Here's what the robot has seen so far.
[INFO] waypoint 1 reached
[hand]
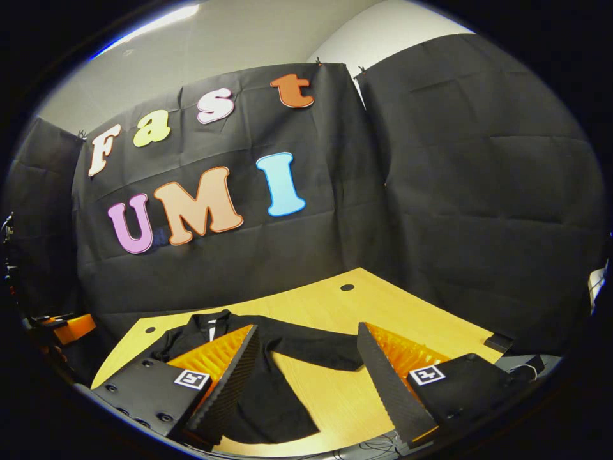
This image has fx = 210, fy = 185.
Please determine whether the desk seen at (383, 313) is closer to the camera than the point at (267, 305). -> yep
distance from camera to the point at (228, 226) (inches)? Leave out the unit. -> 33.2
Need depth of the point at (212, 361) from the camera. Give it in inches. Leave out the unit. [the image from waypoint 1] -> 3.2
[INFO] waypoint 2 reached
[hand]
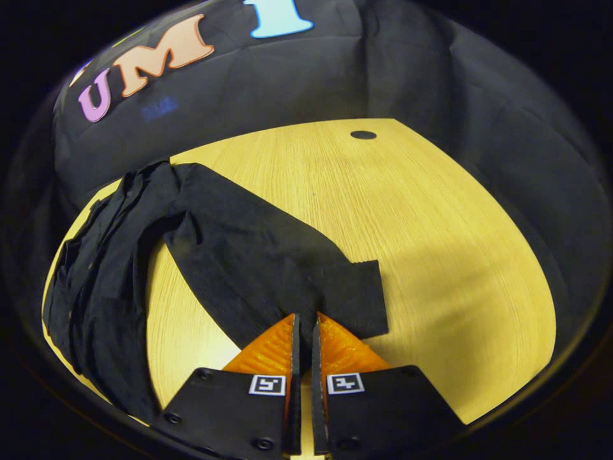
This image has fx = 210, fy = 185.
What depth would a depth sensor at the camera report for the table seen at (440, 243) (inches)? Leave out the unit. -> 7.2
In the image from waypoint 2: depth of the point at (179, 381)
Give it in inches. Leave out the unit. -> 4.1
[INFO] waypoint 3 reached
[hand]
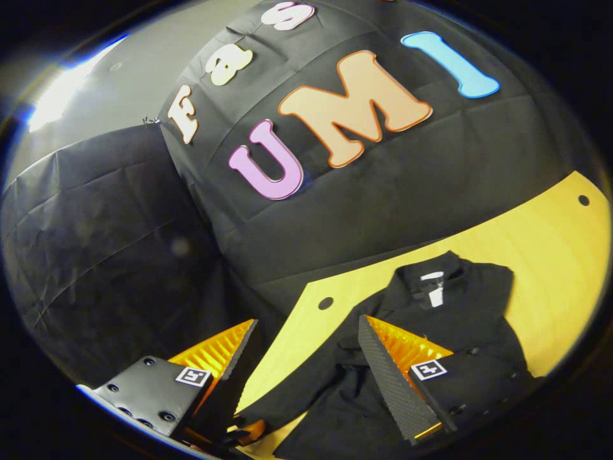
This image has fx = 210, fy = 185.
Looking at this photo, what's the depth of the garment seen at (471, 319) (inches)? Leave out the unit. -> 9.9
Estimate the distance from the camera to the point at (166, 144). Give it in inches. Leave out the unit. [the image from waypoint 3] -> 34.8
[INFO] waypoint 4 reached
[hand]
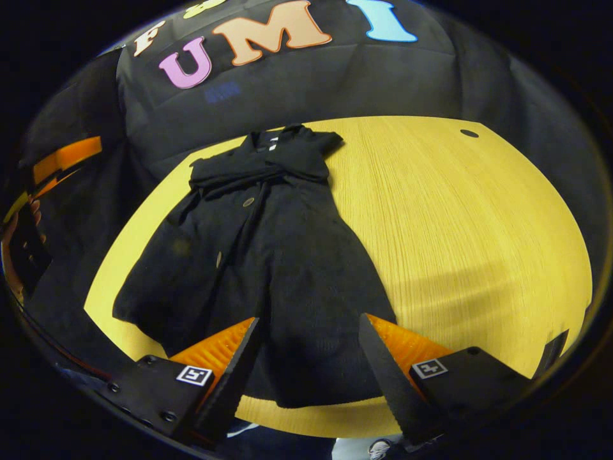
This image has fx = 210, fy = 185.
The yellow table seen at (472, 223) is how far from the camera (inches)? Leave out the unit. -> 7.7
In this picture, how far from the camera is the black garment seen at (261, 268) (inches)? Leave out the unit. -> 8.5
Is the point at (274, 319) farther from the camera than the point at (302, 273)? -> nope
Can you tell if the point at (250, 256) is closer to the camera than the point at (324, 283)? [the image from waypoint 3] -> nope
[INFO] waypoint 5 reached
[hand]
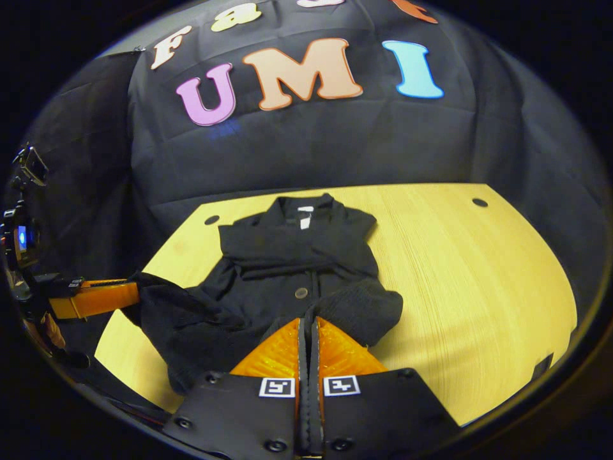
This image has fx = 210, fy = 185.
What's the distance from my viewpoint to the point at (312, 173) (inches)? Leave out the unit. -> 28.6
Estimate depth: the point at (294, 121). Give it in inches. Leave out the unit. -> 24.6
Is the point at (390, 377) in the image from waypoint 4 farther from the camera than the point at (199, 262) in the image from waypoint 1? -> nope
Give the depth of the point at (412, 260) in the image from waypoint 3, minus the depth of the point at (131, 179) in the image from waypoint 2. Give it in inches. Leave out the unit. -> 5.7
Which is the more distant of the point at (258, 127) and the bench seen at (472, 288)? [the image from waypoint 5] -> point at (258, 127)
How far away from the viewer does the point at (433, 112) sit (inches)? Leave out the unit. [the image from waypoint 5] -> 20.1
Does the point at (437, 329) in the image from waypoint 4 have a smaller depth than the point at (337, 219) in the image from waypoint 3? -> yep
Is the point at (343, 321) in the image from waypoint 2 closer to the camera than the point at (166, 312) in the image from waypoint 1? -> yep
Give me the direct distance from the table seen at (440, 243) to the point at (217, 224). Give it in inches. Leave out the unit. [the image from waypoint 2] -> 9.3
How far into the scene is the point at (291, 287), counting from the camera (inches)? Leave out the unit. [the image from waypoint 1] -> 35.0
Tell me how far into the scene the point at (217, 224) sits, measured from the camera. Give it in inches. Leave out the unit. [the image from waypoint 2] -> 8.6
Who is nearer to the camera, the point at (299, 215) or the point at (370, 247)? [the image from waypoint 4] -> point at (370, 247)
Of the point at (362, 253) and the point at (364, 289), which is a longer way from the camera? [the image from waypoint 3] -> point at (362, 253)
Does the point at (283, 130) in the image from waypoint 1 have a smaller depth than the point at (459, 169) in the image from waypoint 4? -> nope
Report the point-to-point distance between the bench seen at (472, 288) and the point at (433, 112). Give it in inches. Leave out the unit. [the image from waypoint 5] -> 25.1
